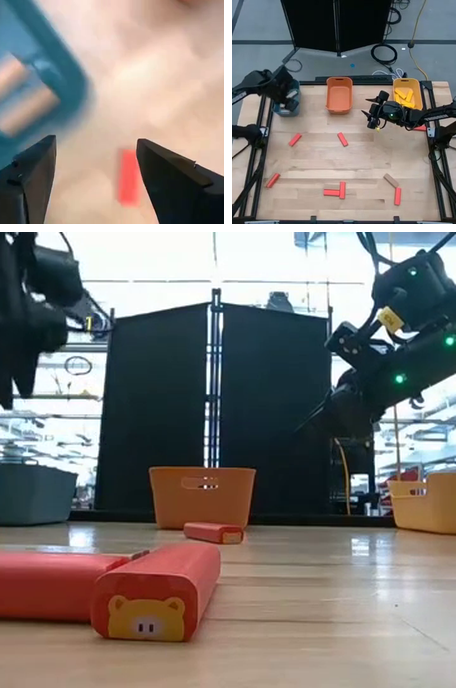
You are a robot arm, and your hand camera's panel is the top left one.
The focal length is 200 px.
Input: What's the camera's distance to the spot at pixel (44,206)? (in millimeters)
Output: 82 mm.
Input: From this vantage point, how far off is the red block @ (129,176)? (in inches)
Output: Roughly 11.4 in from the viewpoint.
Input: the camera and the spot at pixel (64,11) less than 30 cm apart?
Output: yes
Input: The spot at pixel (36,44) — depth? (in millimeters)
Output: The spot at pixel (36,44) sits about 228 mm away.
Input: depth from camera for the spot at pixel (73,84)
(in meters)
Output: Estimated at 0.248 m.
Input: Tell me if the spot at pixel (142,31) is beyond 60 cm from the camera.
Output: no
